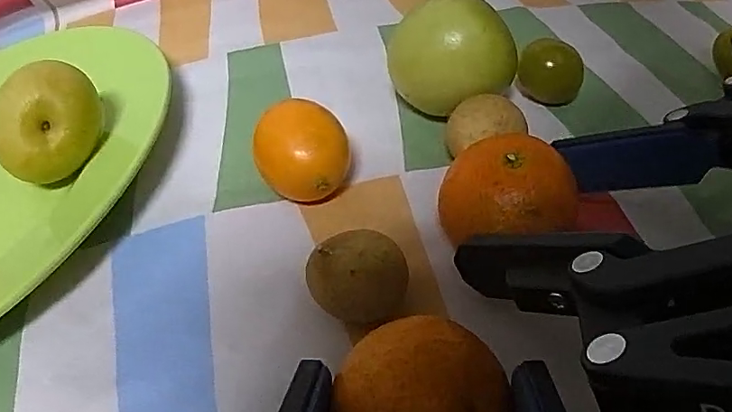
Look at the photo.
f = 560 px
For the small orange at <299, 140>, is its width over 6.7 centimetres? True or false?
False
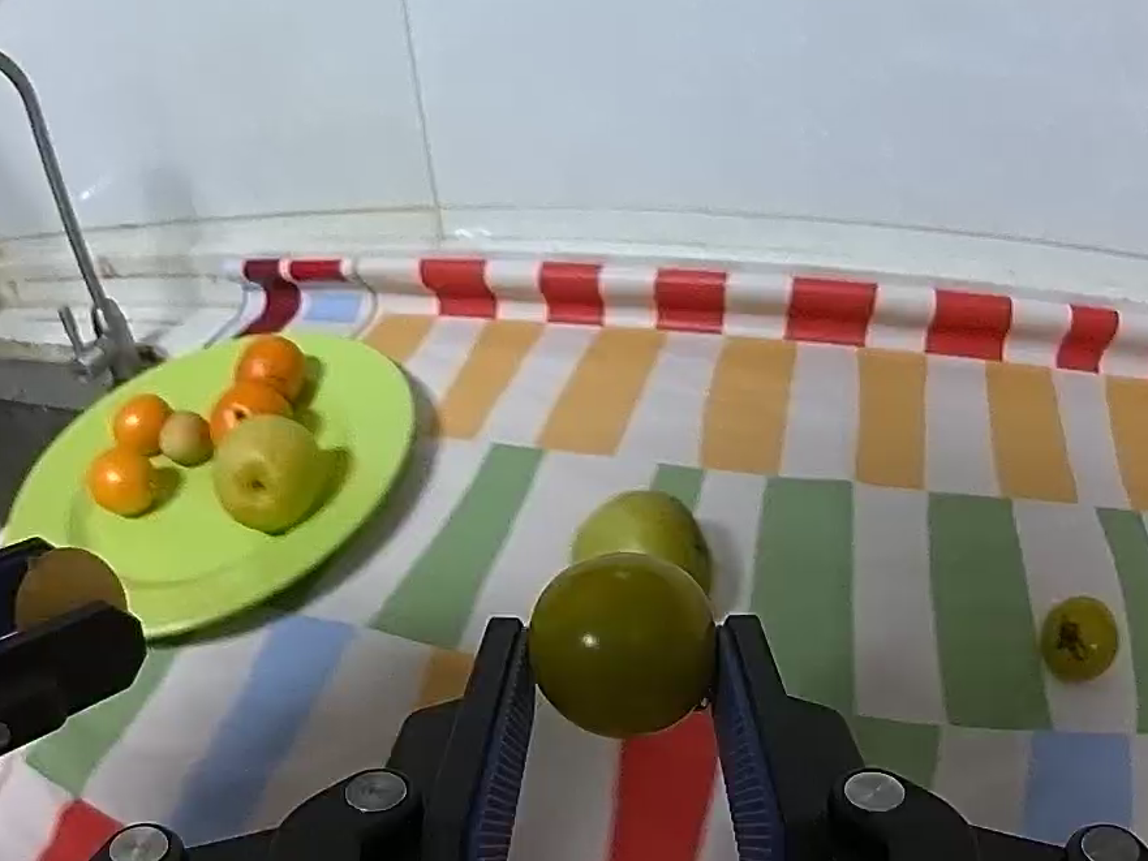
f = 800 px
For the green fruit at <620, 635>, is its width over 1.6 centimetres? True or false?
True
